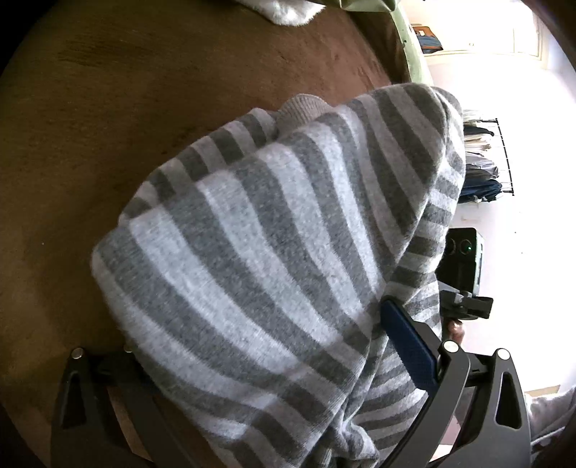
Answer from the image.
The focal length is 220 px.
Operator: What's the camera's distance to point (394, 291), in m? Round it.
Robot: 0.10 m
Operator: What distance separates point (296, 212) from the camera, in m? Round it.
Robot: 0.07 m
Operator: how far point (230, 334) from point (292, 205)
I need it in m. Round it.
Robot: 0.04 m
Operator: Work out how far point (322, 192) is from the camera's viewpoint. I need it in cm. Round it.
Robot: 8 cm
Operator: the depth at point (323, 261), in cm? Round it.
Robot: 8 cm
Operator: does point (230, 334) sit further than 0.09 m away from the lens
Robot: no
